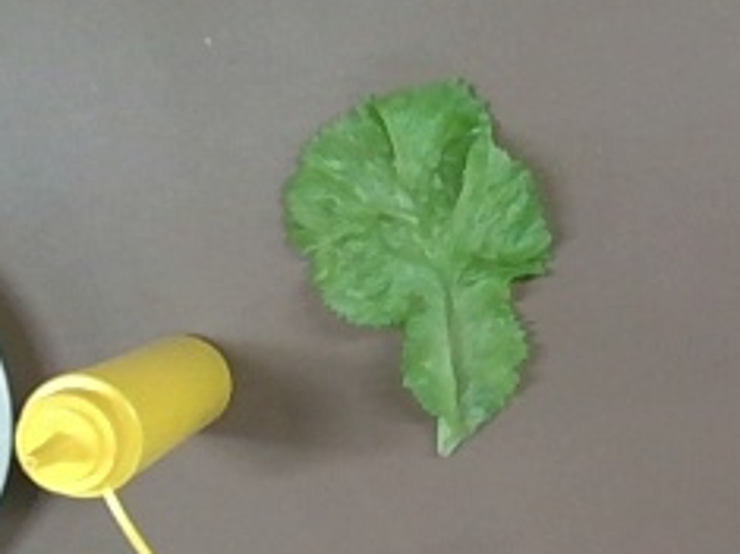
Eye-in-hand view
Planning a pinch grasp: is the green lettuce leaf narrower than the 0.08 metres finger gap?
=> No
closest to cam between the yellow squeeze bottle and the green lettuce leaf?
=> The yellow squeeze bottle
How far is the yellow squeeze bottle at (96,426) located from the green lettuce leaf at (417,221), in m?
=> Roughly 0.183 metres
